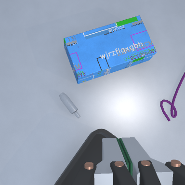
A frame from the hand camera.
- distance gripper fingertips→the box seen at (109, 49)? Reply in plain English.
- approx 201 millimetres
